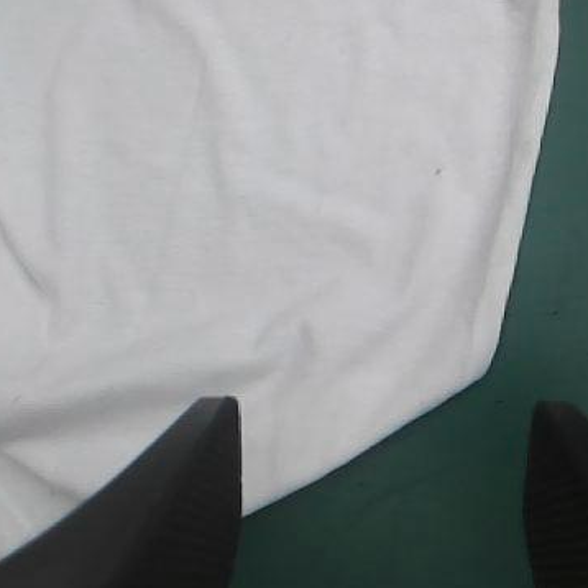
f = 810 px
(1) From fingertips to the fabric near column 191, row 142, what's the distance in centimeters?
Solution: 26.6
